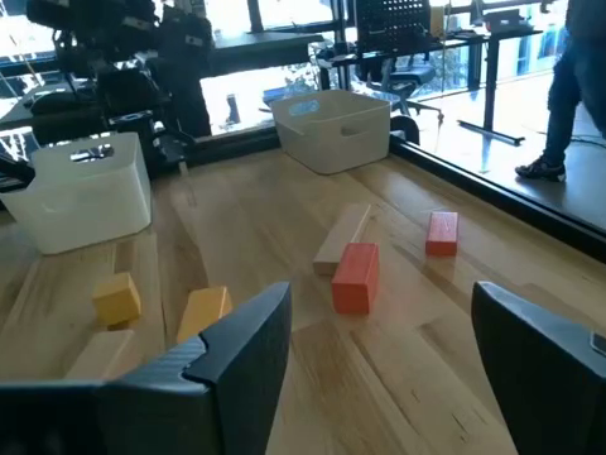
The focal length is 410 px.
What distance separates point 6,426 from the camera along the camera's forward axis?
3.9 centimetres

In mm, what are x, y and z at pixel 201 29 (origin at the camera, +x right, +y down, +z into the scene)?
(-124, -244, 520)

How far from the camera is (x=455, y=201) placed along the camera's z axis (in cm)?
48.0

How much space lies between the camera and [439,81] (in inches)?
157.16

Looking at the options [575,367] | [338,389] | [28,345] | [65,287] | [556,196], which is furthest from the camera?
[556,196]

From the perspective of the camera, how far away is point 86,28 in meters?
0.470

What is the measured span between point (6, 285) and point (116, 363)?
247 millimetres

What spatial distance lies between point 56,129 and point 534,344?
111.8 centimetres

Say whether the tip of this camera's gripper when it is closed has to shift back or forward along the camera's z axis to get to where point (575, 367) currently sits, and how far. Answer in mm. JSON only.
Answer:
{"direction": "back", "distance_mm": 46}

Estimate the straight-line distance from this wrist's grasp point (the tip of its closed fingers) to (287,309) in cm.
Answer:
2.8

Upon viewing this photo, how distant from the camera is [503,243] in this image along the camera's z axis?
1.279ft

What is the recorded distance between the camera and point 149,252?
47.6cm

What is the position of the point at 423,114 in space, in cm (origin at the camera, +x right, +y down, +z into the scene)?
(118.7, -111.0, 392.3)

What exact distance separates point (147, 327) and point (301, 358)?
14.2 cm

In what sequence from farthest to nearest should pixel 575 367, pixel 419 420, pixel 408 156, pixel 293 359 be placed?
1. pixel 408 156
2. pixel 293 359
3. pixel 419 420
4. pixel 575 367

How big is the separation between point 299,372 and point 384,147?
424 millimetres

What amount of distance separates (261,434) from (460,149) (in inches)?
134.01

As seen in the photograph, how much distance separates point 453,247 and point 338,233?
116 millimetres

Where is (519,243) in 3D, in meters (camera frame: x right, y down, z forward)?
(0.214, 0.016, 0.383)

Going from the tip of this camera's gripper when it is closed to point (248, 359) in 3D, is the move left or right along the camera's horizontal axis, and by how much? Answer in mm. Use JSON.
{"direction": "left", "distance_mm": 32}

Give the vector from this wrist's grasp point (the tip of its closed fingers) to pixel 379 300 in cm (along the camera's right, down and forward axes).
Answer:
(4.3, 4.3, 23.7)

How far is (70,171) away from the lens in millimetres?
632

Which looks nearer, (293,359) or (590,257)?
(293,359)

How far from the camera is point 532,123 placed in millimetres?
3367

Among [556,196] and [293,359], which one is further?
[556,196]

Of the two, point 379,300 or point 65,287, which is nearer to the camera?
point 379,300

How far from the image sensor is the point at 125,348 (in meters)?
0.302
